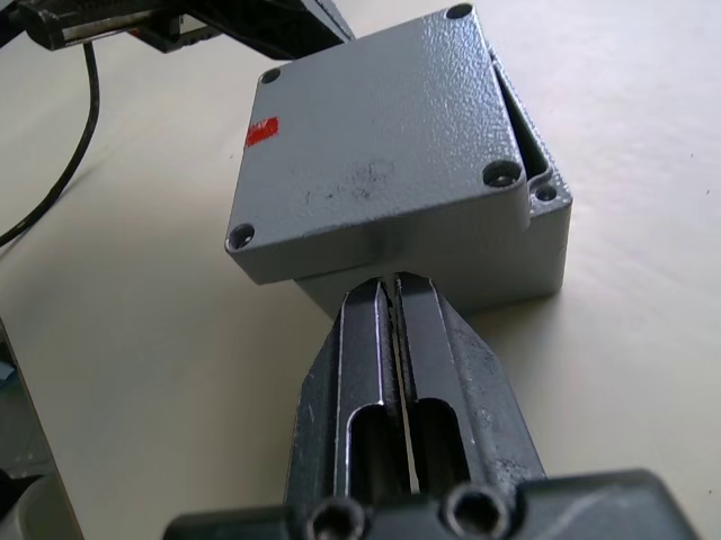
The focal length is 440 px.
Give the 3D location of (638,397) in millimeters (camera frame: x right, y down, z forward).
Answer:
(71, 33, 112)

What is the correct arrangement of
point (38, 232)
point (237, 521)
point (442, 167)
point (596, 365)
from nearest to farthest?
1. point (237, 521)
2. point (442, 167)
3. point (596, 365)
4. point (38, 232)

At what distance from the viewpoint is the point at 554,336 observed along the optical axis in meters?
0.127

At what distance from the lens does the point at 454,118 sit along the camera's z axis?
10.1 cm

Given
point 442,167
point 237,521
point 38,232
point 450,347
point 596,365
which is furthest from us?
point 38,232

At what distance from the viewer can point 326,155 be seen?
0.361 feet

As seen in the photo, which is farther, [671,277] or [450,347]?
[671,277]

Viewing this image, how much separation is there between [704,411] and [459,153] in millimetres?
88

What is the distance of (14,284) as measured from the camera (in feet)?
0.814

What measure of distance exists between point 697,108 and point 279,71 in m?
0.146

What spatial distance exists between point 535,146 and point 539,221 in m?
0.023

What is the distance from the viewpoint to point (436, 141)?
99 mm

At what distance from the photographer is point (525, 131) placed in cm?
11.8

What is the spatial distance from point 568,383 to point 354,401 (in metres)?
0.080

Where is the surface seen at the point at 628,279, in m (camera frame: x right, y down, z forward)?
(0.079, 0.004, 0.129)

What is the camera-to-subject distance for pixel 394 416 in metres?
0.065

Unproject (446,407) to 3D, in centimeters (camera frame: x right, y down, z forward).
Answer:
(1.2, 2.0, 6.3)

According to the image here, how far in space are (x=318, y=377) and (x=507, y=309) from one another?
83mm

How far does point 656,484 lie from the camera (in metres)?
0.050

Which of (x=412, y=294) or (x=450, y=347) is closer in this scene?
(x=450, y=347)

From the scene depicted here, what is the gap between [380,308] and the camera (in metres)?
0.093

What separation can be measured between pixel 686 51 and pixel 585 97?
0.041 meters
